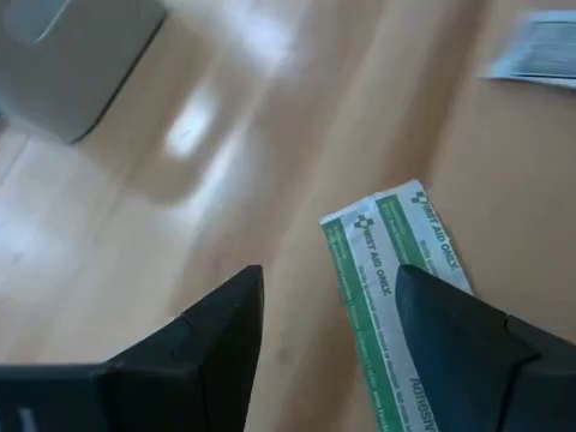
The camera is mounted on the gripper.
the spot at pixel x=379, y=175 depth value: 111 mm
the spot at pixel x=409, y=207 depth: 103 mm
est. distance the spot at pixel x=288, y=147 to the spot at pixel x=379, y=175: 38 mm
measured depth of the spot at pixel x=288, y=147: 135 mm
distance camera to the spot at pixel x=192, y=172: 160 mm
farther from camera (the spot at pixel x=126, y=105 vs the spot at pixel x=367, y=412): the spot at pixel x=126, y=105
estimated depth of the spot at pixel x=401, y=396: 87 mm
